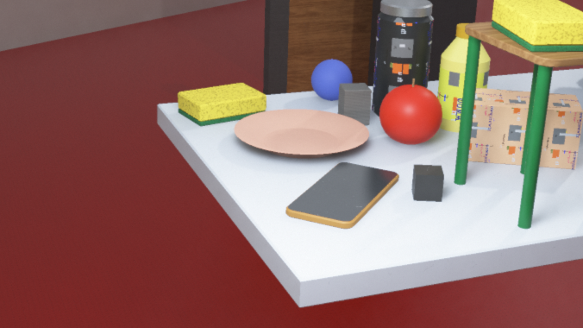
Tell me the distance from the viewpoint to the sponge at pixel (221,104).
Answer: 48.0 inches
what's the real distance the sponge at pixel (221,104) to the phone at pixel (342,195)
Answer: 11.1 inches
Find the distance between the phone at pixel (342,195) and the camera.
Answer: 39.5 inches
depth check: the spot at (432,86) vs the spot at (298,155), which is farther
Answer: the spot at (432,86)
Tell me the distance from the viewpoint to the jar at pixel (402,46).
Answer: 47.9 inches
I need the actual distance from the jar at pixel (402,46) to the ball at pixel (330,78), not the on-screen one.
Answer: 4.9 inches
